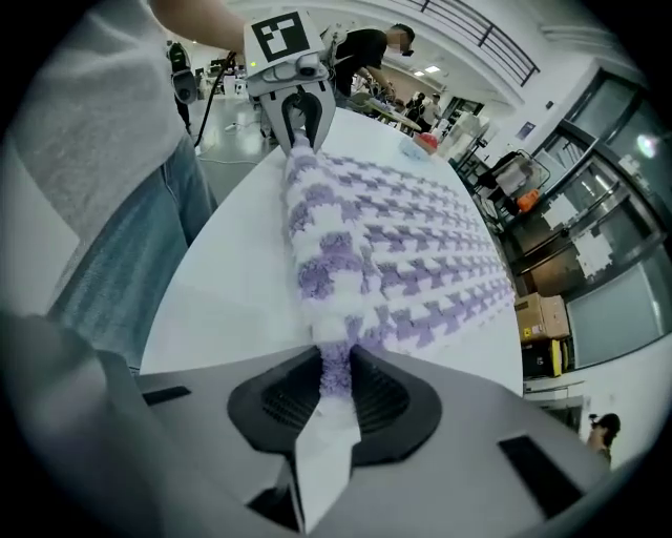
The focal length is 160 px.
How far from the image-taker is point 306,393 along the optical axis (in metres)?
0.085

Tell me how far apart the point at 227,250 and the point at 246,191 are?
0.101m

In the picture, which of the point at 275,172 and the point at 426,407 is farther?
the point at 275,172

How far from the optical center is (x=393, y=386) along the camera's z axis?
65 millimetres

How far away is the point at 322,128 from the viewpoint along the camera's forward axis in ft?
0.645

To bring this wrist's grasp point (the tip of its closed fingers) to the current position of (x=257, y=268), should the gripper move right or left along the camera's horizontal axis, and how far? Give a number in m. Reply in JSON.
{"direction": "left", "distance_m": 0.071}

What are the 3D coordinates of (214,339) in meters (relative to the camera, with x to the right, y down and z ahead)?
(-0.106, 0.063, 0.117)

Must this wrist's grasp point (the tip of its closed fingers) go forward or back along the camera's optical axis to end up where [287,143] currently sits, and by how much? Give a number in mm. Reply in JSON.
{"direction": "forward", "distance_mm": 77}

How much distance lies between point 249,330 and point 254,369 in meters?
0.073

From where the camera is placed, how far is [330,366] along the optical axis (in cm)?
10.1

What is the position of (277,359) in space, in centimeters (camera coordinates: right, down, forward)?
(-3.1, 5.1, 8.0)

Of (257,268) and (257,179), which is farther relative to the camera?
(257,179)

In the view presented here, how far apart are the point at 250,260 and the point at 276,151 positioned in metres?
0.250

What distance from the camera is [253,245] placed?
0.545 ft

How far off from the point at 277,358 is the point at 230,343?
0.238ft

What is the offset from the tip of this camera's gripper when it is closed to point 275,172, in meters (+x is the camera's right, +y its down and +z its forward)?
(-0.087, -0.212, 0.125)

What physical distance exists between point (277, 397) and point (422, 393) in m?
0.064

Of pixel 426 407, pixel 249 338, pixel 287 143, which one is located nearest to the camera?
pixel 426 407

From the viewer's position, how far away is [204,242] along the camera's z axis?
0.153m

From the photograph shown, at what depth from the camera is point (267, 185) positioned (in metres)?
0.214

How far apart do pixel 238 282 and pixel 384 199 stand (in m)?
0.235

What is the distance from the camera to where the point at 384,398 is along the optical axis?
6.9 centimetres

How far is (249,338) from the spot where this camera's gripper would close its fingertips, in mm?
70

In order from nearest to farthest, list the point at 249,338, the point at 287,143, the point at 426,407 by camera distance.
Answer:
the point at 426,407 → the point at 249,338 → the point at 287,143

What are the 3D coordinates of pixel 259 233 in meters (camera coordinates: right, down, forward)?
(-0.085, -0.041, 0.174)

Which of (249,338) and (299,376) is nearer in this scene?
(299,376)

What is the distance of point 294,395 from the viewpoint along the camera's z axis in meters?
0.074
